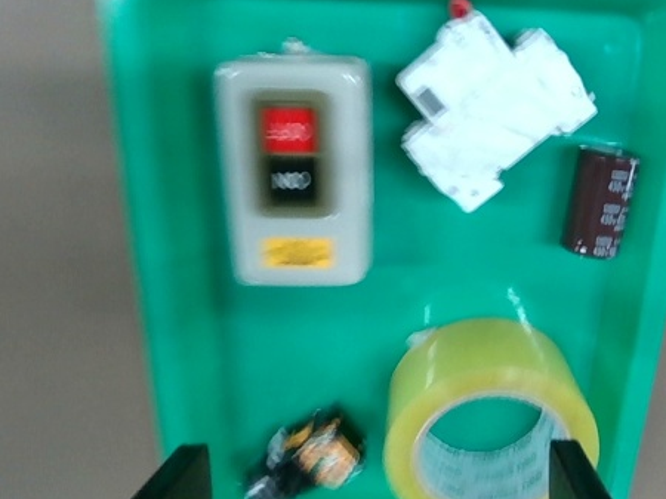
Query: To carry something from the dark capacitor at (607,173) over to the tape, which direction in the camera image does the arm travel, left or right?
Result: left
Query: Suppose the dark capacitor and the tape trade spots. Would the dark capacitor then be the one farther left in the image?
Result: yes
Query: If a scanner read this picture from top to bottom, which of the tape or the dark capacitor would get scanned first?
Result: the dark capacitor
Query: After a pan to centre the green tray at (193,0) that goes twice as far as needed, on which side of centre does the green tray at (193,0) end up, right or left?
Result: right
